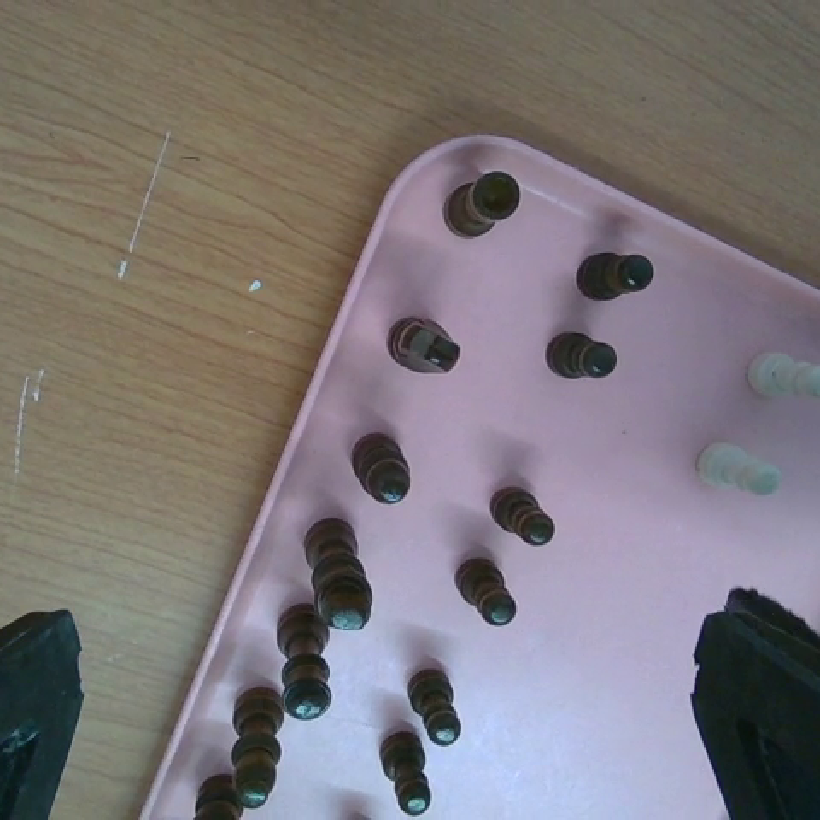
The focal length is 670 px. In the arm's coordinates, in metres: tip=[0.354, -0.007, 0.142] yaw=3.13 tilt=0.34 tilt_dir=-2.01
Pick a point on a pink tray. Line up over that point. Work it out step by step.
Pink tray: at (573, 692)
Where the gripper would land: (330, 471)
Error right in the picture ≈ 0.089 m
Error up in the picture ≈ -0.087 m
Picture right, in the arm's axes = (cos(yaw), sin(yaw)) = (cos(3.13), sin(3.13)) = (-1.000, 0.012)
Picture up, in the arm's axes = (-sin(yaw), cos(yaw)) = (-0.012, -1.000)
Move = error right × picture right + error up × picture up = 0.089 × (-1.000, 0.012) + (-0.087) × (-0.012, -1.000) = (-0.088, 0.088) m
Target = tip + move = (0.354, -0.007) + (-0.088, 0.088) = (0.266, 0.081) m
Distance to move = √((-0.088)² + 0.088²) = 0.124 m
Lined up already (within 0.02 m)? 0.124 ≥ 0.02, so no
